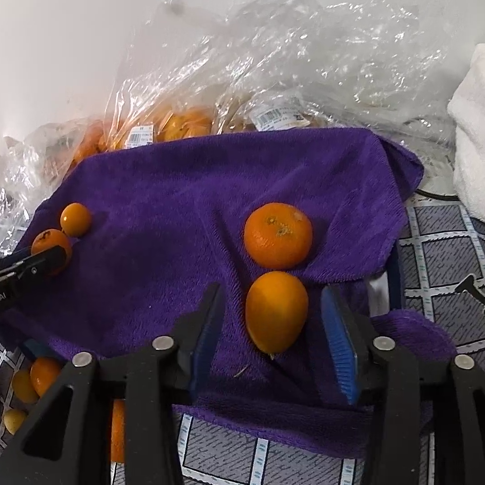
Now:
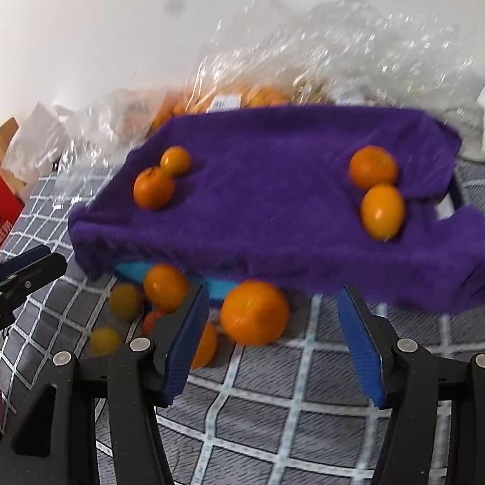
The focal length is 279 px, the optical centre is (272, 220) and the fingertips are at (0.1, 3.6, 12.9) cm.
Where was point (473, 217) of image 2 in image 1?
[413, 324]
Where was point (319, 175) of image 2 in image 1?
[214, 240]
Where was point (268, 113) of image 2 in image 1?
[173, 150]
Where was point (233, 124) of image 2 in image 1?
[139, 166]
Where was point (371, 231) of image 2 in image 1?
[255, 339]
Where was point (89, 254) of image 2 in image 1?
[0, 330]
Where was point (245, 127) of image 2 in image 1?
[152, 169]
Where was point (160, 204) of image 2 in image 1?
[56, 272]
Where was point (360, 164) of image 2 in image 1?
[254, 233]
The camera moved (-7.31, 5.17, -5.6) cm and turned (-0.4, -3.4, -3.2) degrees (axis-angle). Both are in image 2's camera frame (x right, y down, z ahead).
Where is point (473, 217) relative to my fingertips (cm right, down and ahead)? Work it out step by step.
In image 1: (413, 324)
Lens distortion: too large to triangulate
Estimated depth ≈ 15.1 cm
Right of the camera ≈ 13.4 cm
Down from the camera ≈ -0.2 cm
Offset = (right, down, depth) - fingertips = (13.4, -0.2, 15.1) - (0.1, 3.6, 12.9) = (13.3, -3.8, 2.2) cm
Between the fingers? no
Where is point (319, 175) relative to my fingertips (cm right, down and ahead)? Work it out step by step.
In image 1: (214, 240)
Lens distortion: small
With the camera's turn undone = (214, 240) rotated by (0.4, 3.4, 3.2) degrees = (230, 235)
Parallax in x = 230 - 319 = -89 px
Pixels from centre = 230 - 272 = -42 px
Depth = (focal length · move right - pixels from centre · move ahead) / parallax = (279 · (-7.31) - (-42) · (-5.6)) / (-89) = (-2039.49 - 235.2) / (-89) = -2274.69 / (-89) = 25.6 cm
Right of the camera = (x - centre x) · depth / focal length = (319 - 272) · 25.6 / 279 = 4.3 cm
Down from the camera = (y - centre y) · depth / focal length = (175 - 220) · 25.6 / 279 = -4.1 cm
Offset = (right, down, depth) - fingertips = (4.3, -4.1, 25.6) - (0.1, 3.6, 12.9) = (4.2, -7.7, 12.7) cm
Between the fingers? no
